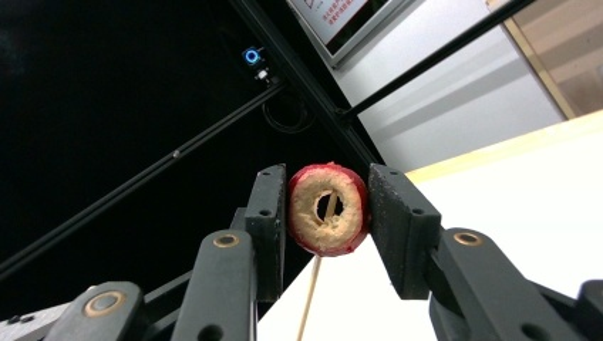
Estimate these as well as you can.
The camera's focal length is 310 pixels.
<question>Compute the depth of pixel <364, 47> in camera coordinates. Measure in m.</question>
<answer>1.55</answer>
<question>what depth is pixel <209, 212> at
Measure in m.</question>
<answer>1.29</answer>
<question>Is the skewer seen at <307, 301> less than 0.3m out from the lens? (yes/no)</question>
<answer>No.</answer>
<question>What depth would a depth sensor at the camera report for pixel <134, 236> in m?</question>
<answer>1.13</answer>
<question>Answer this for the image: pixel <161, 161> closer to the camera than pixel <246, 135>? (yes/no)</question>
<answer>Yes.</answer>
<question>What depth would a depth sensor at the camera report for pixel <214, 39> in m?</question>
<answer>1.42</answer>
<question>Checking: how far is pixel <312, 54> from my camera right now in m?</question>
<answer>1.54</answer>
